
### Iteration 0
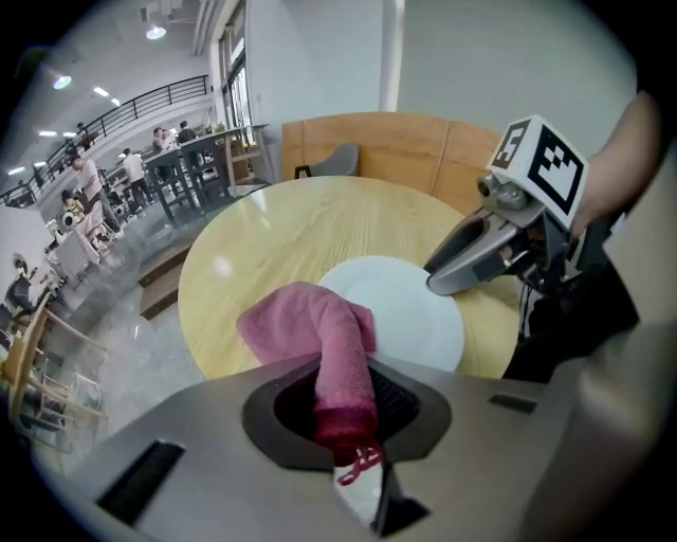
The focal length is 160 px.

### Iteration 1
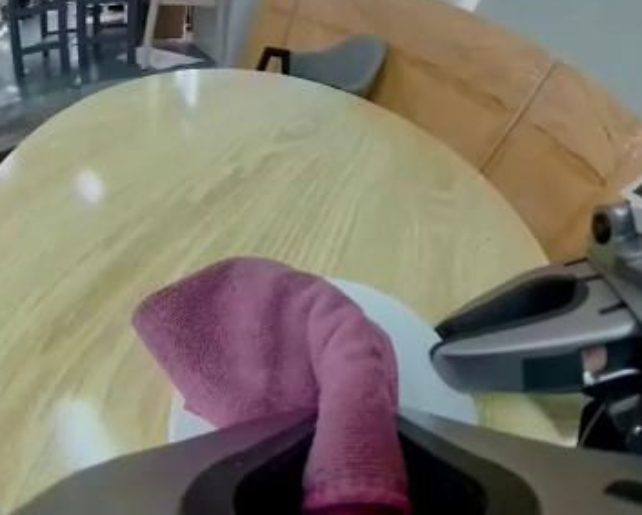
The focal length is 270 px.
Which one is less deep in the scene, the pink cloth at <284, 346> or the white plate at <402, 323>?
The pink cloth
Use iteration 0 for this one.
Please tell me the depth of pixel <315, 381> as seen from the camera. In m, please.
0.074 m
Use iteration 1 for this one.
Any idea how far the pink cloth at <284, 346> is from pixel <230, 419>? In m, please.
0.041 m
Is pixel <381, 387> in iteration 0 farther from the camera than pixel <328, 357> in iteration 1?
No
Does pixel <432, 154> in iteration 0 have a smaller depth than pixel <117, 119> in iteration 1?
No
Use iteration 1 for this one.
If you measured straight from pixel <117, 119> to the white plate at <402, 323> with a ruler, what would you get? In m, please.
0.323 m
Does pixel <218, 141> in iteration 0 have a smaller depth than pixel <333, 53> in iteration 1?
No
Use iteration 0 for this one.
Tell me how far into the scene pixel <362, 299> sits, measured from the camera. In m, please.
0.170 m
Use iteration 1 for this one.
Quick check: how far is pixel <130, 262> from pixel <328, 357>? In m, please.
0.133 m
